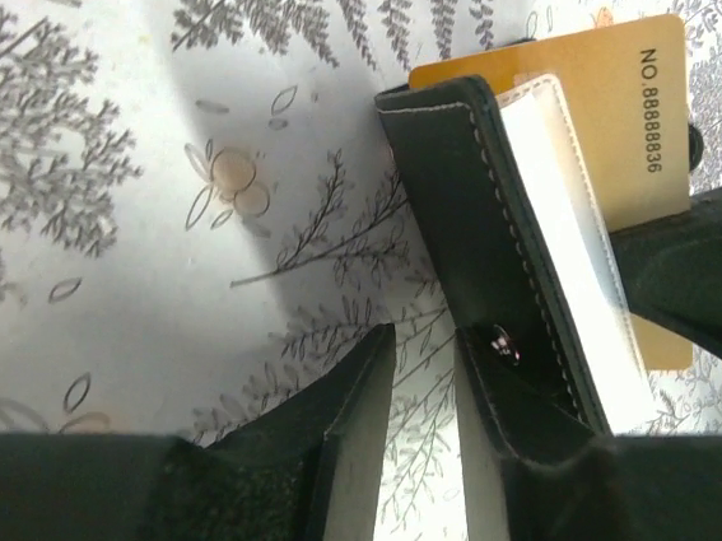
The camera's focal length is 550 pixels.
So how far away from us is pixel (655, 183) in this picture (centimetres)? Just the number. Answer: 10.6
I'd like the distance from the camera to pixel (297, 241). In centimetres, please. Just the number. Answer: 13.6
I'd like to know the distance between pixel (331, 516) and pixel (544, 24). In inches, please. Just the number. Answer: 7.5
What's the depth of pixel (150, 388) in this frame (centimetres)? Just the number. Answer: 11.7
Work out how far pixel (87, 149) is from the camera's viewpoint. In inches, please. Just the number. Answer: 4.3
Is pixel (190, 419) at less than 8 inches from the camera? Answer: yes
